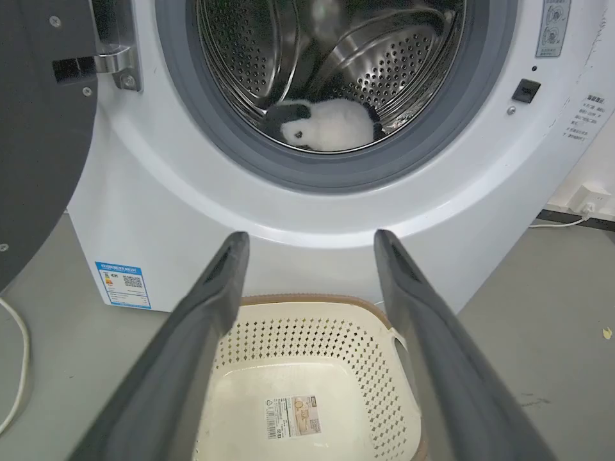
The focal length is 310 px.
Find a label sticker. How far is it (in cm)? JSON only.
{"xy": [291, 412], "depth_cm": 47.9}
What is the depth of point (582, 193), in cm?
99.7
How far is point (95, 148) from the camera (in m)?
0.350
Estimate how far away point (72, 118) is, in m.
0.269
